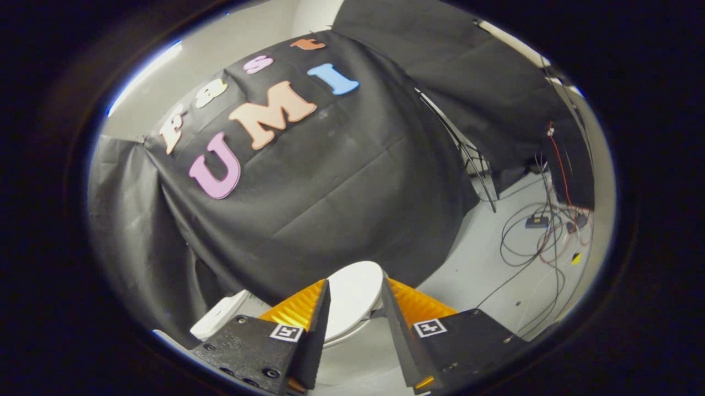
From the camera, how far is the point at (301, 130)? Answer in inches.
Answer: Close to 26.1 in.
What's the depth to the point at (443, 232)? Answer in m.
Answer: Maybe 0.750 m.
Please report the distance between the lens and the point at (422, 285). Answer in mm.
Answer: It's roughly 621 mm from the lens.
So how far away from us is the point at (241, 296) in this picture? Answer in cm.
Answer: About 38.6 cm.
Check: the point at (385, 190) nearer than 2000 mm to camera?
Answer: yes
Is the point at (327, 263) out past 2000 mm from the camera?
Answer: no
